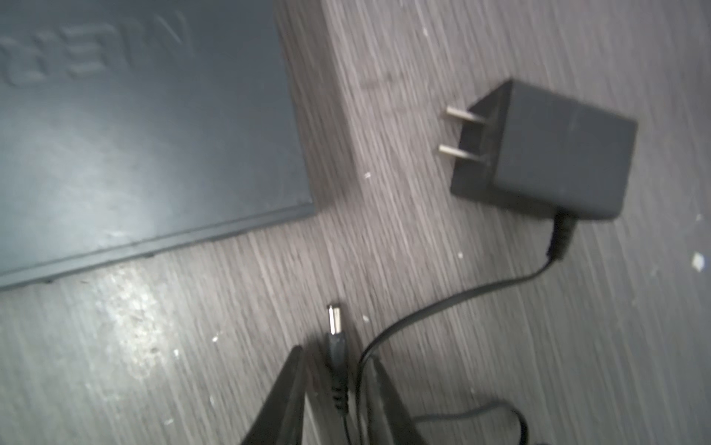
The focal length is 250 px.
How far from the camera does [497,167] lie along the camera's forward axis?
0.082 m

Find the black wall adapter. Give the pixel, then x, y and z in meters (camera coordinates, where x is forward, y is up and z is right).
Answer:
(557, 154), at (0.084, 0.022, 0.074)

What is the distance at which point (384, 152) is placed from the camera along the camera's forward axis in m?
0.101

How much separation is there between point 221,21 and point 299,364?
3.88 inches

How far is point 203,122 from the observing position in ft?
0.228

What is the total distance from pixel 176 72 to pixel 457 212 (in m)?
0.107

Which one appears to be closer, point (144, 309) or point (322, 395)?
point (322, 395)

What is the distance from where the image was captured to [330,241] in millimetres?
98

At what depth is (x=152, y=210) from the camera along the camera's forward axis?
0.068 m

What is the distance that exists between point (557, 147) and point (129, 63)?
133 mm

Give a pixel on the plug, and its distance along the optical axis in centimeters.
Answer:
(335,331), 9.5 centimeters

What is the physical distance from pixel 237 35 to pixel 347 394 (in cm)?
11.9

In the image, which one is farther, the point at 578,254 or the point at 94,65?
the point at 578,254

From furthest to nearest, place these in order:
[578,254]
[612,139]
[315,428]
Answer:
[578,254] > [612,139] > [315,428]

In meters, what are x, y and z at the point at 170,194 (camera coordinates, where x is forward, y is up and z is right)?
(0.069, 0.008, -0.047)

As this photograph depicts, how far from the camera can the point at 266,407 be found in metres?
0.063

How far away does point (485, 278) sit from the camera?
106 mm

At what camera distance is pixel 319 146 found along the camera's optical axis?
9.8 centimetres

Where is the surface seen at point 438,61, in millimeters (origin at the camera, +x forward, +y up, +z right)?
(103, 64, 41)
